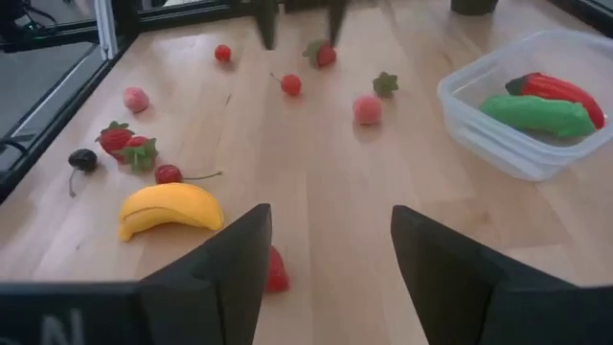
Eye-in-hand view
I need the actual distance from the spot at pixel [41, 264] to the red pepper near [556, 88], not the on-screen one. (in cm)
Roughly 49.2 cm
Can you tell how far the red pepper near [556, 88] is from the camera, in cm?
Roughly 28.7 cm
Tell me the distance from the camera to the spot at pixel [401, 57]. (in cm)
Roughly 41.8 cm
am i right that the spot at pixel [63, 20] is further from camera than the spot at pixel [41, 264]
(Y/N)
Y
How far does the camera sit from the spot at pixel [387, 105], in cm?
Roughly 35.0 cm
